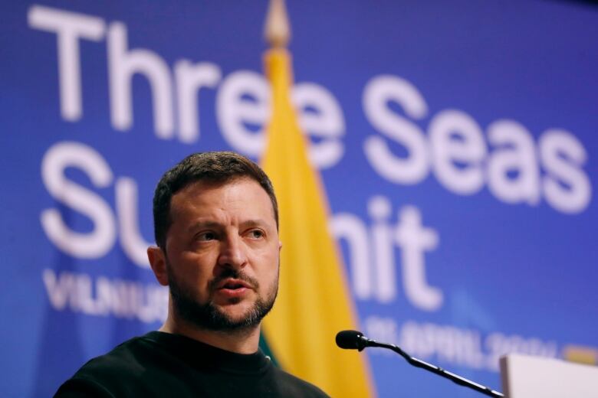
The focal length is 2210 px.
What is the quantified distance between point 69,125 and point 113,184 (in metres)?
0.28

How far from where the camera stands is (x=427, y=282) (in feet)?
31.1

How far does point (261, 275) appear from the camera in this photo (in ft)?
18.6

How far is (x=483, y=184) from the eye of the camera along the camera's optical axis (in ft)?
33.3

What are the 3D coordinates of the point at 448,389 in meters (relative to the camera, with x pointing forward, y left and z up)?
(9.37, -0.63, -0.81)

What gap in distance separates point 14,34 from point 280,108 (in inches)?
58.9

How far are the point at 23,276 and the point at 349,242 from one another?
1.92 metres

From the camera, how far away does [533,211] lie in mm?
10359

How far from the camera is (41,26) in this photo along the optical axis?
331 inches

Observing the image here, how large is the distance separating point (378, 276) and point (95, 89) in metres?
1.59

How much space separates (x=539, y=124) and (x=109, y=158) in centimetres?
298

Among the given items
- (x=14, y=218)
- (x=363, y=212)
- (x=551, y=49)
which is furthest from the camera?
(x=551, y=49)

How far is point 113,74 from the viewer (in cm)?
858

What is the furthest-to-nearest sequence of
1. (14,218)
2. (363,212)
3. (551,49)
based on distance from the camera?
(551,49) → (363,212) → (14,218)

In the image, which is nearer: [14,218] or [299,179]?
[14,218]

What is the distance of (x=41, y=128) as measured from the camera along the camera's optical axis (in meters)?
8.15

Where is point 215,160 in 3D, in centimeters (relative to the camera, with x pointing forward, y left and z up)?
(583, 22, 10)

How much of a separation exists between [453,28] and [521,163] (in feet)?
2.54

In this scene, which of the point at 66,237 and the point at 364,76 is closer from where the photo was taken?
the point at 66,237

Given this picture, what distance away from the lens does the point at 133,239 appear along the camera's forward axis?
8312 millimetres

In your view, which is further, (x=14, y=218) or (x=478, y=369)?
(x=478, y=369)

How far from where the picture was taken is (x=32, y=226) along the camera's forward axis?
792cm

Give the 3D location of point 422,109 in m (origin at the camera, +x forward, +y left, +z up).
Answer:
(10.09, -0.56, 0.41)
